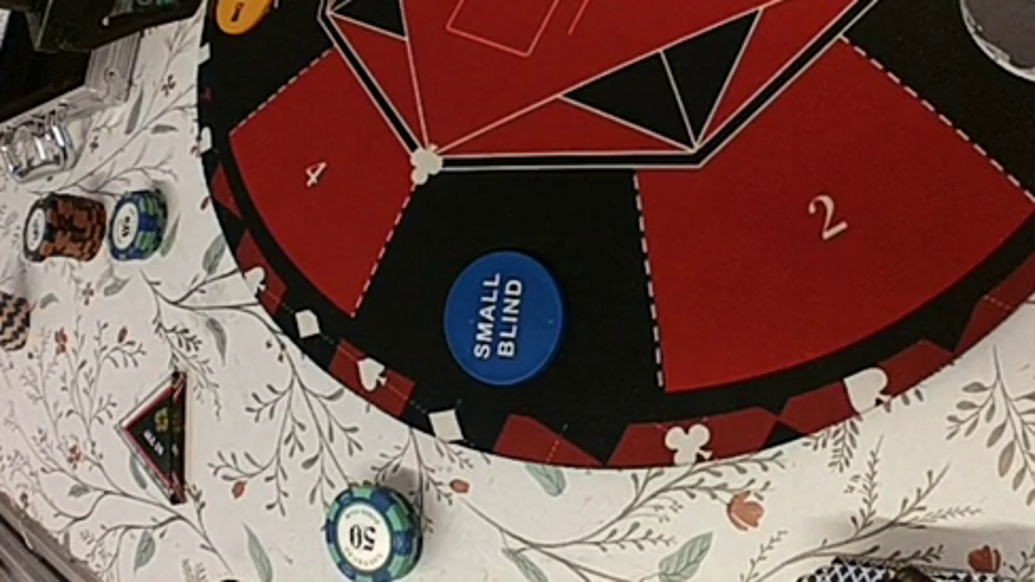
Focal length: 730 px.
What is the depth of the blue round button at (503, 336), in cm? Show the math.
True size ≈ 4.8 cm
Opposite edges: (503, 251), (503, 385)
Apparent size = 385 − 251 = 134 px
Depth = focal length × true size / apparent size = 730 × 4.8 / 134 = 26.1 cm
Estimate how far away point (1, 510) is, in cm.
41.5
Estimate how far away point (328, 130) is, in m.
0.317
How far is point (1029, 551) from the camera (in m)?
0.179
